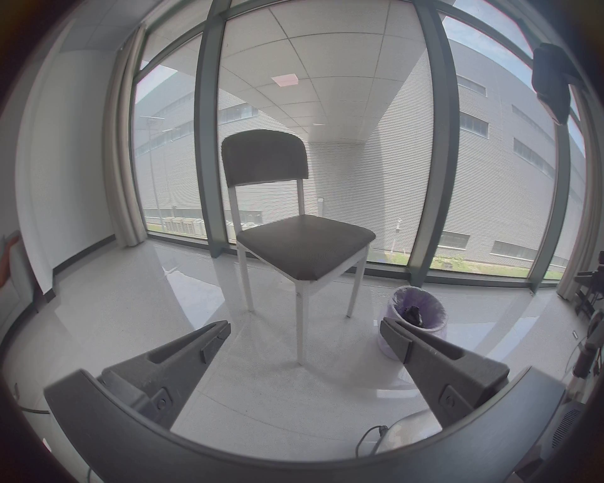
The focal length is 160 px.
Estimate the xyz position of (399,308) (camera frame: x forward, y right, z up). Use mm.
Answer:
(534, 369, -247)

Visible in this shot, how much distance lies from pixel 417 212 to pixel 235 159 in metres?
1.01

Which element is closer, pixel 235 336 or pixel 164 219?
pixel 235 336

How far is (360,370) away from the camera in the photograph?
488 mm

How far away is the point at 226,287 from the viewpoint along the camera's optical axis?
913 millimetres

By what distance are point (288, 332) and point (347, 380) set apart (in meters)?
0.31

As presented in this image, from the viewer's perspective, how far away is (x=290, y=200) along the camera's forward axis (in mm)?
1025

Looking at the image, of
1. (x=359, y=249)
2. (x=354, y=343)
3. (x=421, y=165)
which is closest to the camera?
(x=359, y=249)

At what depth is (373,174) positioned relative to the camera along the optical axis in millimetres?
850

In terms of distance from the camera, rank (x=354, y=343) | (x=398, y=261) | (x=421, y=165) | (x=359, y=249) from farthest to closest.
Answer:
(x=398, y=261), (x=421, y=165), (x=354, y=343), (x=359, y=249)

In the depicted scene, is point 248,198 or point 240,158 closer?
point 240,158

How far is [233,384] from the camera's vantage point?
0.43 metres

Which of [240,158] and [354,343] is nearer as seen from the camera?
[240,158]

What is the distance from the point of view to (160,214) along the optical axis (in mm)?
1458

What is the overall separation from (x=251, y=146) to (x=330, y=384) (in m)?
0.88

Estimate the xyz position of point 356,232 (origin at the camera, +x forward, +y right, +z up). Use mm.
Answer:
(521, 180, 35)

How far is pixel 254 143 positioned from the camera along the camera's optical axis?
0.51 m

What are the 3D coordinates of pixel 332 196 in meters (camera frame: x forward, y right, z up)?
(0.967, 0.187, 0.286)

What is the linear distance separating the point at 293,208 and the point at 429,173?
86.7 centimetres

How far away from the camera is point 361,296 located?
865 millimetres

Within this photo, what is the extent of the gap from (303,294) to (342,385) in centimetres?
40.5

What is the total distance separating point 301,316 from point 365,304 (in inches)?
21.54

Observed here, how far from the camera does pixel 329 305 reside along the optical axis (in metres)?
0.81
